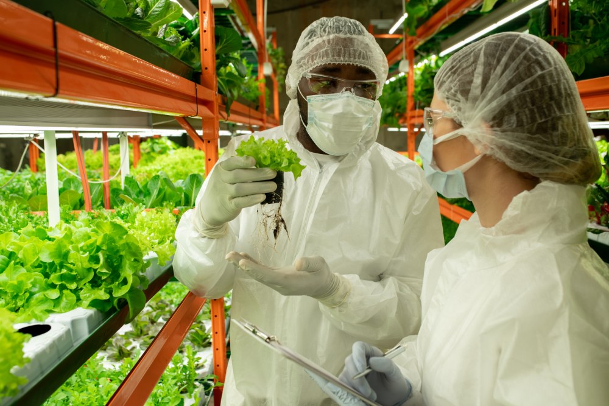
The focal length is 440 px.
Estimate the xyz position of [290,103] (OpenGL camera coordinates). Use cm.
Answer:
(-7, 48, -213)

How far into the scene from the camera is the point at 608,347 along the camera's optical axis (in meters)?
1.04

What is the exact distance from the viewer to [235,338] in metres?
2.01

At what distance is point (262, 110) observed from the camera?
621 centimetres

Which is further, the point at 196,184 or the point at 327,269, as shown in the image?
the point at 196,184

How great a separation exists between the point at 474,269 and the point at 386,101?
18.0ft

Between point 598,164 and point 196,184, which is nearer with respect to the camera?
point 598,164

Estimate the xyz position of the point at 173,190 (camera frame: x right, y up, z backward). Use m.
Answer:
(-0.85, 0.08, -2.88)

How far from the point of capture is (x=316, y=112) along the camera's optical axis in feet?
6.47

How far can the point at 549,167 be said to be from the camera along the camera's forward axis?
1.19 m

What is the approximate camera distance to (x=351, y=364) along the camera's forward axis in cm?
131

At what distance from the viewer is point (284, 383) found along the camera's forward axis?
6.22 feet

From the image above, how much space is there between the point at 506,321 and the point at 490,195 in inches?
15.8

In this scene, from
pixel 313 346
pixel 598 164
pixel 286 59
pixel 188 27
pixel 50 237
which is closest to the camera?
pixel 598 164

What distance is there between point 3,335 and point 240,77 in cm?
300

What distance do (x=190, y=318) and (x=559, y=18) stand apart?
2963mm

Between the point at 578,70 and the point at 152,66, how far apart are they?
1.94 meters

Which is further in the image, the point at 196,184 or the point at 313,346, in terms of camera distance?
the point at 196,184

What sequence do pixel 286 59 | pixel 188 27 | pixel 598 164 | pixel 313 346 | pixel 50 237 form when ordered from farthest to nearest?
pixel 286 59 > pixel 188 27 > pixel 313 346 > pixel 50 237 > pixel 598 164

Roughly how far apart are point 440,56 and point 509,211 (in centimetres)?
534

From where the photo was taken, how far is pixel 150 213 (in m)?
2.17

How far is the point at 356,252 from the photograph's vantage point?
6.36 feet

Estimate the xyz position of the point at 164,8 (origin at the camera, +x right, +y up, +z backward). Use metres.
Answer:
(-0.64, 0.89, -2.01)
